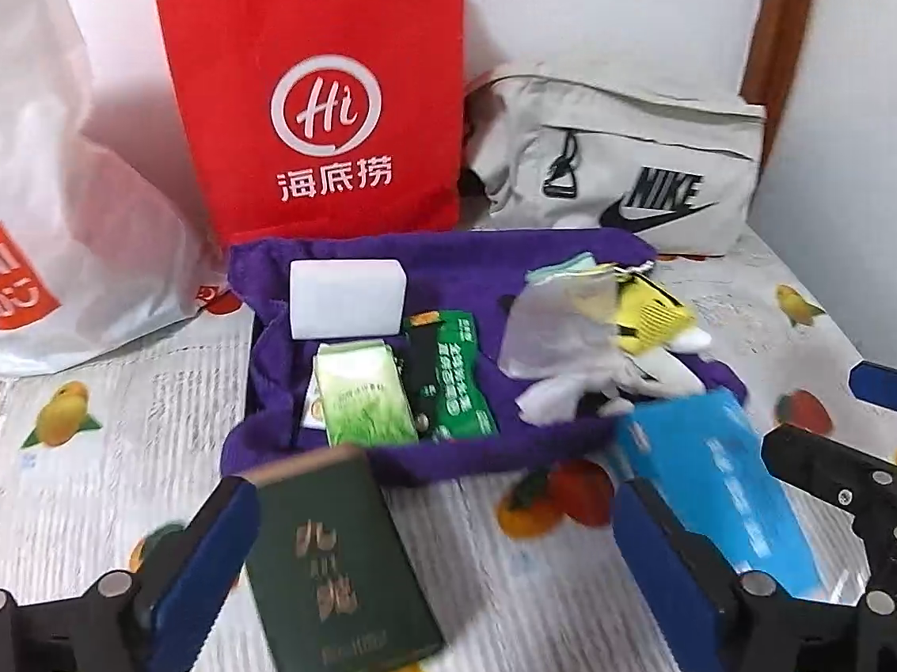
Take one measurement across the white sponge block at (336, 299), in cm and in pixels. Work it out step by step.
Physical size ≈ 8.2 cm
Edge pixels: (290, 299), (404, 299)
Size in pixels = 404 - 290 = 114 px
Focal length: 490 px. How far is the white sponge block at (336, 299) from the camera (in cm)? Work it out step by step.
Distance = focal length · physical size / size in pixels = 490 · 8.2 / 114 = 35.2 cm
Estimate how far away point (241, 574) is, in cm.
25.9
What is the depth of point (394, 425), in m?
0.301
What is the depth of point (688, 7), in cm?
44.3
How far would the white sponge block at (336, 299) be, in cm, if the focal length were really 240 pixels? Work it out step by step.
Distance = focal length · physical size / size in pixels = 240 · 8.2 / 114 = 17.3 cm
